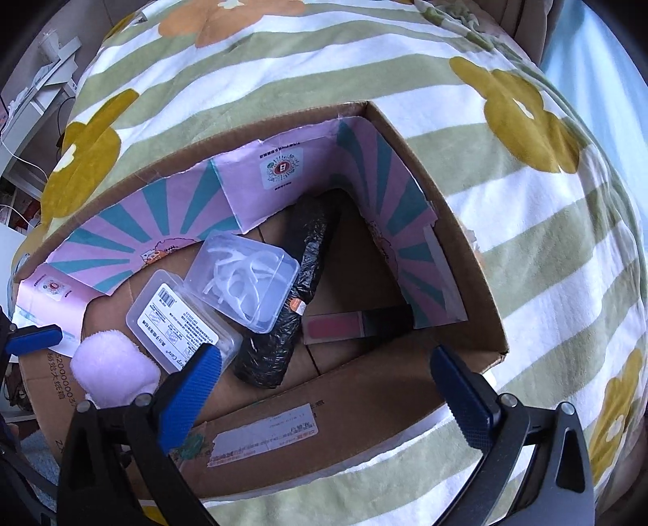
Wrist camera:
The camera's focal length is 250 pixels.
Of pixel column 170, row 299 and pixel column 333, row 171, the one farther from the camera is pixel column 333, row 171.
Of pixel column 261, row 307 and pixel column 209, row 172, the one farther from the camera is pixel column 261, row 307.
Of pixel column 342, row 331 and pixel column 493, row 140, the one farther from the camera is pixel column 493, row 140.
